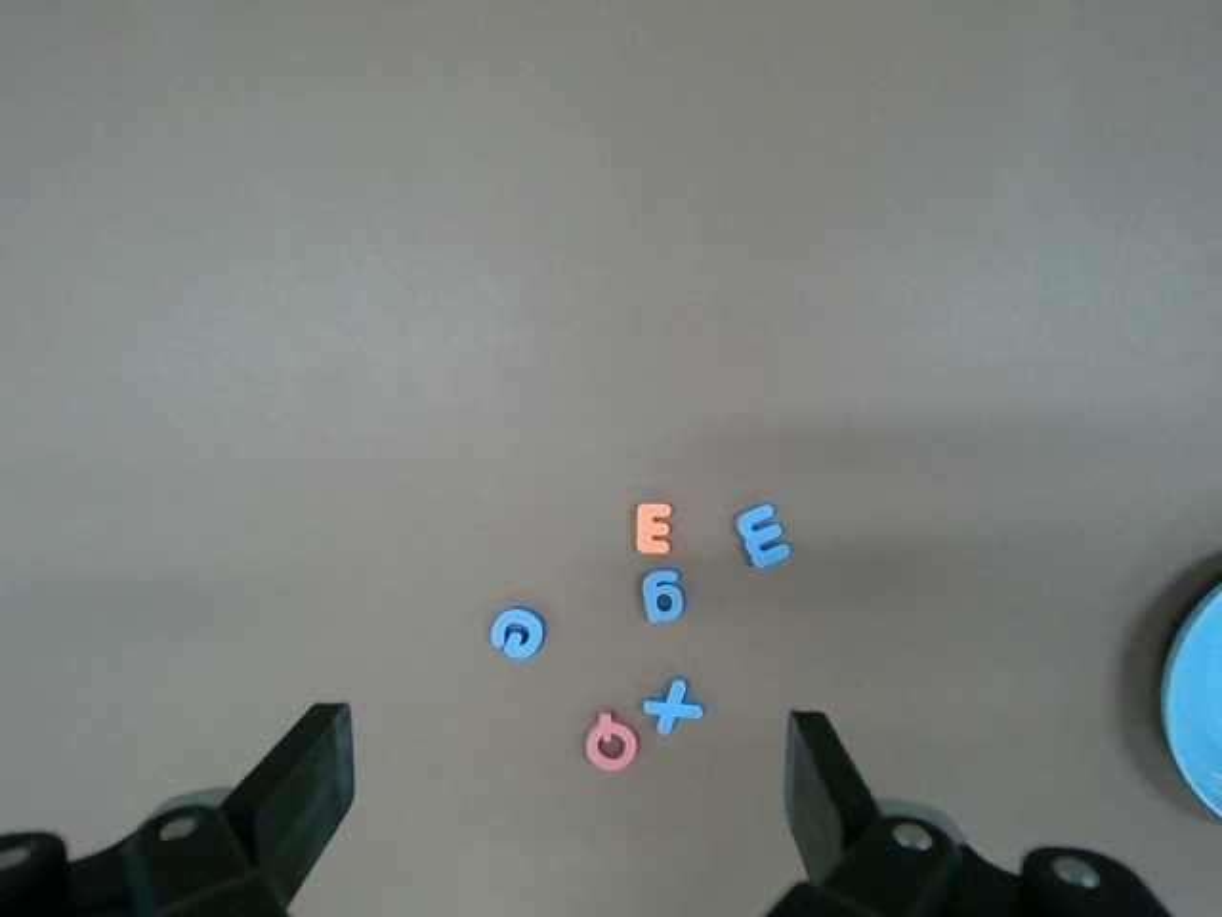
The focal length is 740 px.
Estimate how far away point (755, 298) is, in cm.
45.9
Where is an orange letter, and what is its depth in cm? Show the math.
Location: (652, 530)
Edge pixels: (653, 503), (653, 553)
Size in the image = 553 − 503 = 50 px
True size ≈ 3.2 cm
Depth = focal length × true size / size in the image = 740 × 3.2 / 50 = 47.4 cm
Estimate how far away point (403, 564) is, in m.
0.477
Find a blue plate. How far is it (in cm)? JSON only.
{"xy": [1194, 663], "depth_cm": 48.1}
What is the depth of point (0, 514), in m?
0.472
